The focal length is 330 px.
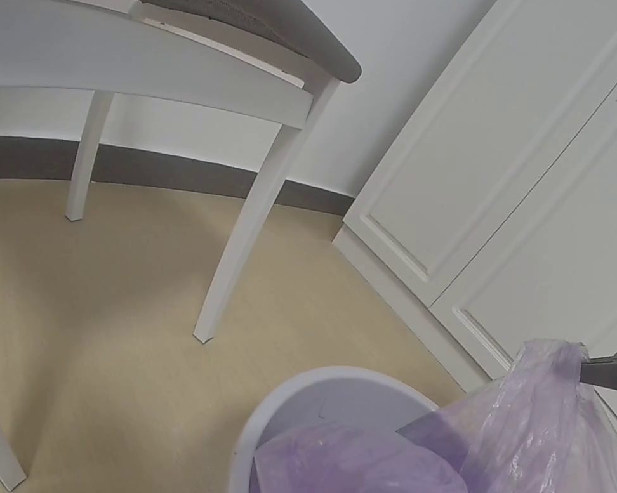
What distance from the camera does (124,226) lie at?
25.71 inches

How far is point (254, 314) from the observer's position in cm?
62.0

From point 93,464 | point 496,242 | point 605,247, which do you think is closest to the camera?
point 93,464

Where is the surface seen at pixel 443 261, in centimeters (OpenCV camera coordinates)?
(34.2, 3.1, 80.1)

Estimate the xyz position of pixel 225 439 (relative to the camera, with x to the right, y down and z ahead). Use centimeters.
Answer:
(-11.7, 24.5, 37.9)

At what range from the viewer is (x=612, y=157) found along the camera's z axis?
1.760ft

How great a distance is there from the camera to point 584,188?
1.891 feet

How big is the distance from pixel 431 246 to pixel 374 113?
1.802ft

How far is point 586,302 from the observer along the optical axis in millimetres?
551

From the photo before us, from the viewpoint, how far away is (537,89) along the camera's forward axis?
657 millimetres

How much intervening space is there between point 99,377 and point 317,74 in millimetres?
441

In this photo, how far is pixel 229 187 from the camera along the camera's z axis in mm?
986

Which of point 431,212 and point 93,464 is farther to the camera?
point 431,212

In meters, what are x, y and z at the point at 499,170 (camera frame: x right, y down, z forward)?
(0.445, -0.200, 0.714)

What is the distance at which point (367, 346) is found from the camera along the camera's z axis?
2.322ft

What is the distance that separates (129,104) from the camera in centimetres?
68.5

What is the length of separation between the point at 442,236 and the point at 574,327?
0.392 metres

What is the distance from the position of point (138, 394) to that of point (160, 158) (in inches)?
23.86

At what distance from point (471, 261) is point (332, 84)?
0.582m

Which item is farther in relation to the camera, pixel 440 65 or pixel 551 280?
pixel 440 65

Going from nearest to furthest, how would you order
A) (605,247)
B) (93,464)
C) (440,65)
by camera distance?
1. (93,464)
2. (605,247)
3. (440,65)

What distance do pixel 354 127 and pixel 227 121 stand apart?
445mm

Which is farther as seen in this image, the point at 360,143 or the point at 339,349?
the point at 360,143
